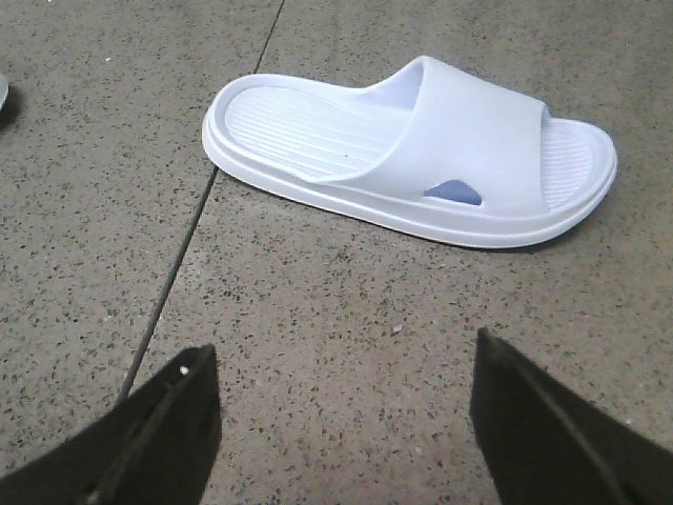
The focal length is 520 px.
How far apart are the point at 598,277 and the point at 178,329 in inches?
8.74

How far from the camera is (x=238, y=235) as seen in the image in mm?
291

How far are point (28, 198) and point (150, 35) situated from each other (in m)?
0.18

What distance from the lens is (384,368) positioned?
0.799 feet

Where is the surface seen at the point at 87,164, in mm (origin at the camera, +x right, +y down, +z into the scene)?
(-151, -47, 321)

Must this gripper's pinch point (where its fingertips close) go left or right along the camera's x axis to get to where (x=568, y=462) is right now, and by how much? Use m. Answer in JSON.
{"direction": "right", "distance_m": 0.029}

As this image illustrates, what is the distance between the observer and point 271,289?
26.9cm

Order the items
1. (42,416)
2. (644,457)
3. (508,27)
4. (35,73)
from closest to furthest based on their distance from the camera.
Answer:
1. (644,457)
2. (42,416)
3. (35,73)
4. (508,27)

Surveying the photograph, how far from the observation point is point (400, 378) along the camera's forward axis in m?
0.24

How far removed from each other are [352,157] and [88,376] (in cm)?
17.9

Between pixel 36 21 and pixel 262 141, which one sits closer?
pixel 262 141

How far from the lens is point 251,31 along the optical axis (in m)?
0.43

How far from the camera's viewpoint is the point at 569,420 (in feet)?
0.26

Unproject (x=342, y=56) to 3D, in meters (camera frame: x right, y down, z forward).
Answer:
(0.007, -0.145, 0.410)

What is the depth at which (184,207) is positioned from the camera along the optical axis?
0.30m

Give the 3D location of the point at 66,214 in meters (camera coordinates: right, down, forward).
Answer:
(-0.151, -0.015, 0.296)

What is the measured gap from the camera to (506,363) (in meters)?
0.10

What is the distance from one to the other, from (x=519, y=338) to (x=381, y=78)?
0.741 ft

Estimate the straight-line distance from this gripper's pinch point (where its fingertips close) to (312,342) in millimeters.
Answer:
136

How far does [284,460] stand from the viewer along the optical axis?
21.6 centimetres

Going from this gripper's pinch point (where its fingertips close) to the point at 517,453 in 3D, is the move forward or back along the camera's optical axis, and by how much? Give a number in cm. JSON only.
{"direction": "back", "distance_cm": 2.5}

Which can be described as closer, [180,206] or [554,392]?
[554,392]

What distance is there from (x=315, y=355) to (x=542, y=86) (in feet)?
0.91

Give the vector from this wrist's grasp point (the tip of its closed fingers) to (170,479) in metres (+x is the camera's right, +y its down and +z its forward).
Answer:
(-0.031, 0.009, -0.028)

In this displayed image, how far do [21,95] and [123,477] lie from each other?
37.1cm

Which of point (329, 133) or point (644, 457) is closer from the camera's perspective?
point (644, 457)

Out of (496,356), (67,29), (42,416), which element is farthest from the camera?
(67,29)
